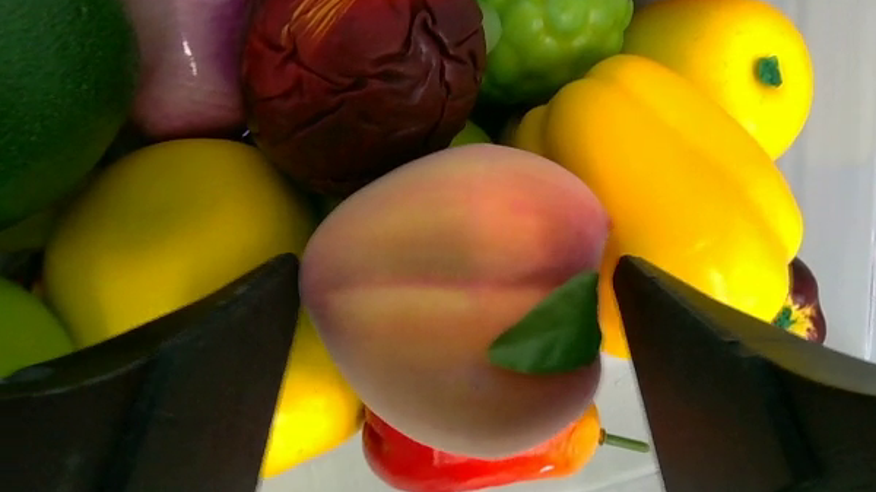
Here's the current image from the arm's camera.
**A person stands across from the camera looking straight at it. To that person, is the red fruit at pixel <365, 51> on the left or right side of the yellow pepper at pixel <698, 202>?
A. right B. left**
A.

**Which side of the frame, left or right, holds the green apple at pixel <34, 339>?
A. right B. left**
B.

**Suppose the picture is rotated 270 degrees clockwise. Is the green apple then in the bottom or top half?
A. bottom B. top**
A.

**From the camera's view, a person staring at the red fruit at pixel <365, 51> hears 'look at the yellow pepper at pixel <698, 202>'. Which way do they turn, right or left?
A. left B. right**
B.

